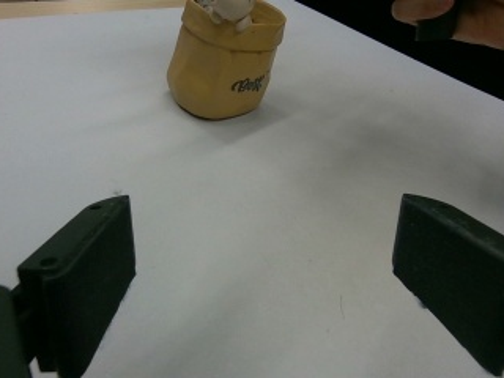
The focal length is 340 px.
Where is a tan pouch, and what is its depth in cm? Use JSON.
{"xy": [218, 76], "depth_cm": 25.0}
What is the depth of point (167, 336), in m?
0.148
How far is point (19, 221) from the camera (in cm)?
17.3
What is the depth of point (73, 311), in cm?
6.5
